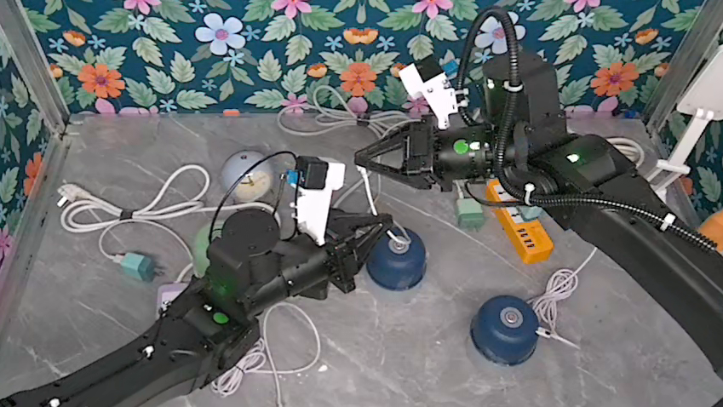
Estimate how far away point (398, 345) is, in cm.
93.6
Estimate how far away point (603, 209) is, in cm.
53.3
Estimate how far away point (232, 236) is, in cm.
60.1
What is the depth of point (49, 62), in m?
1.169
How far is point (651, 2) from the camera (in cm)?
106.6
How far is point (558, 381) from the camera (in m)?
0.896
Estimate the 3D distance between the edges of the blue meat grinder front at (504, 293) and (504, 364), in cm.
9.5
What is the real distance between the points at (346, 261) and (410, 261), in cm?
27.2
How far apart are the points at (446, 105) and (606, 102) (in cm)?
69.3
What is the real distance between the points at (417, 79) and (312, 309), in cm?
44.2
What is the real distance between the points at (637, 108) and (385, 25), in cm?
55.7
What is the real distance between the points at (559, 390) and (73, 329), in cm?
72.3
